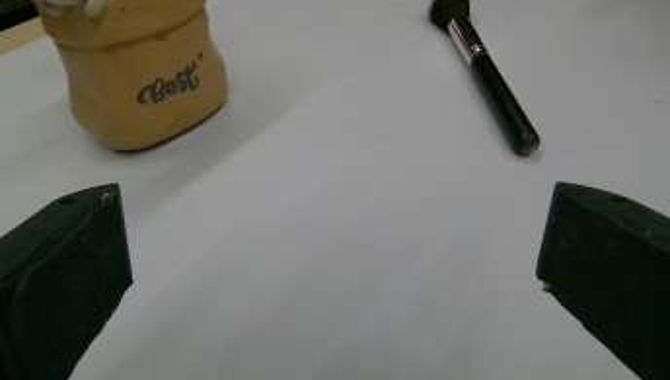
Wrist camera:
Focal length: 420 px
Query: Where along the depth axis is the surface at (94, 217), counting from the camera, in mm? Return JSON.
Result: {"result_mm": 77}
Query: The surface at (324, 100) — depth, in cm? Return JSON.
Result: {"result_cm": 24}
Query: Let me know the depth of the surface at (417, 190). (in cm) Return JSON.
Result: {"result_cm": 20}
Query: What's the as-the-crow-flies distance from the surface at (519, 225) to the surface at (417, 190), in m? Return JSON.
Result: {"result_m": 0.04}
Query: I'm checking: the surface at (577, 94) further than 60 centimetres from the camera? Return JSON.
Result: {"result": false}
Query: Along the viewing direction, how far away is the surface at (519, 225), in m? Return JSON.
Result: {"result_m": 0.18}
